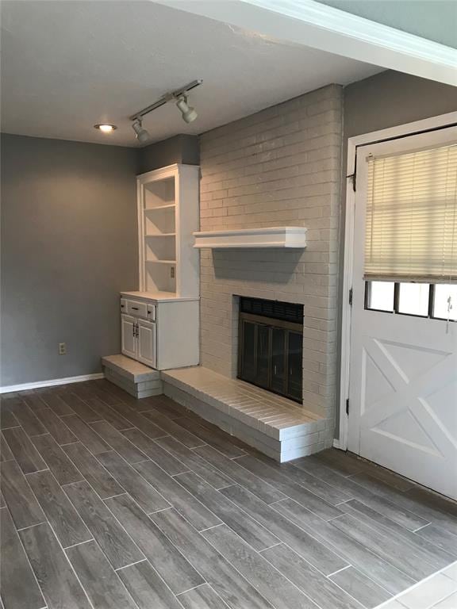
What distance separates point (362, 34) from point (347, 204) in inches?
72.3

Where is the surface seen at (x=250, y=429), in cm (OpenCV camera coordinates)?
(16, 89, 357)

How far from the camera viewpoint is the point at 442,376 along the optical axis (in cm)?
279

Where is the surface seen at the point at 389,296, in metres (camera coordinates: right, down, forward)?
(1.00, -0.05, 3.10)

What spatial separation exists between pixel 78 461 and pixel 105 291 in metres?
2.35

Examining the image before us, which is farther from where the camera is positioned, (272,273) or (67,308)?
(67,308)

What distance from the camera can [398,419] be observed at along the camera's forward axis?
308 cm

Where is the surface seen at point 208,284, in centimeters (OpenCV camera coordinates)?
(-19, -19, 476)

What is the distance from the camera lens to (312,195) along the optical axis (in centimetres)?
349

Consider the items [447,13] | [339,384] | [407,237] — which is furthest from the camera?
[339,384]

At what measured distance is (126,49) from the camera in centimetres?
267

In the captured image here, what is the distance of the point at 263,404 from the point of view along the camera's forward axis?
12.4ft

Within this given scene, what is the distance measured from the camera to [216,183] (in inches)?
178

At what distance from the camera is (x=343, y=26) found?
146cm

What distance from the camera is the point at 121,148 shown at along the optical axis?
530 cm

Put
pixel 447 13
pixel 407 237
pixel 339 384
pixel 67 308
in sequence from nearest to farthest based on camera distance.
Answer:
pixel 447 13
pixel 407 237
pixel 339 384
pixel 67 308

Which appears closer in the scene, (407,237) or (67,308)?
(407,237)

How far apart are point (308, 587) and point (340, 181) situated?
2.40 m

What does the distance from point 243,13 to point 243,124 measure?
9.41 feet

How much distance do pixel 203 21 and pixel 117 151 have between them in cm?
314

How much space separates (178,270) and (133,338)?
0.91m

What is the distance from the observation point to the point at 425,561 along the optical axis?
229 centimetres
